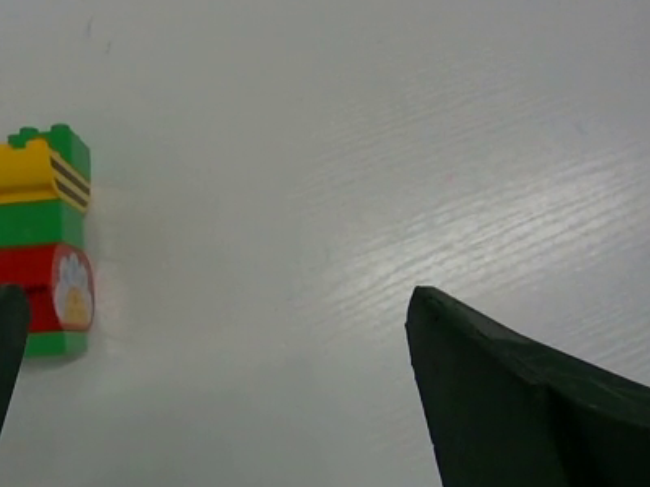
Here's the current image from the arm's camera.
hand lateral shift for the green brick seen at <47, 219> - Left by 77mm.
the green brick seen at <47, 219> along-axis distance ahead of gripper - 96mm.
